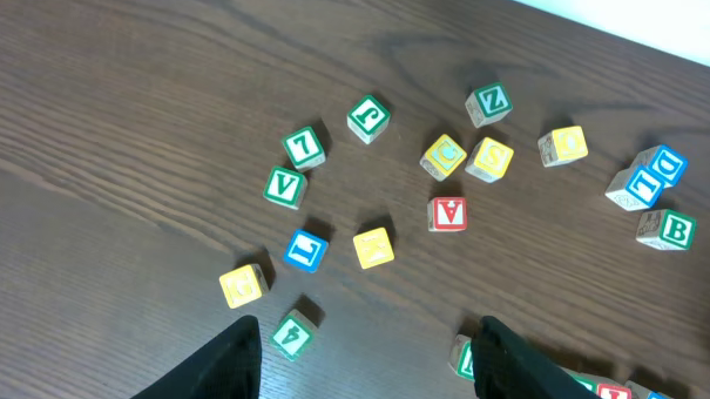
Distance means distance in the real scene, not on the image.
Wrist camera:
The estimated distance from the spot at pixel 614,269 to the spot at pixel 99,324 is 20 inches.
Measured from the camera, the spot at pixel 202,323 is 14 inches away.
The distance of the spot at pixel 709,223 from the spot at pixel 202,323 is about 20 inches.
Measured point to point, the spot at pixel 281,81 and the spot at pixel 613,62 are 14 inches apart.
